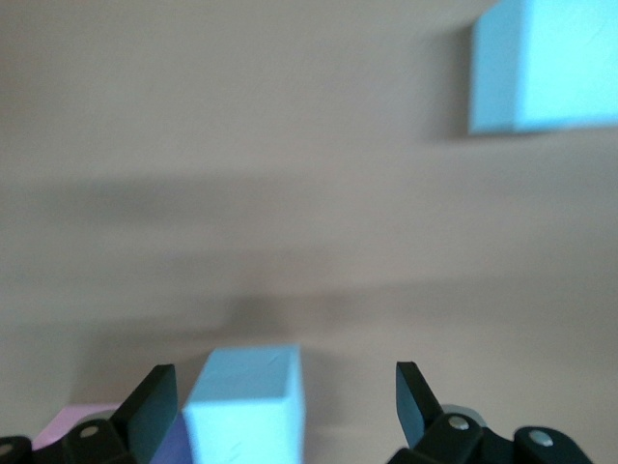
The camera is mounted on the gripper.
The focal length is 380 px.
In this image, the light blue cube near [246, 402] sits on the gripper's left.
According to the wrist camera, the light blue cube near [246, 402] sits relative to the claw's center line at 4.1 centimeters down.
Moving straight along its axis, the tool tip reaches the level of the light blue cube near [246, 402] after 4.2 centimeters.
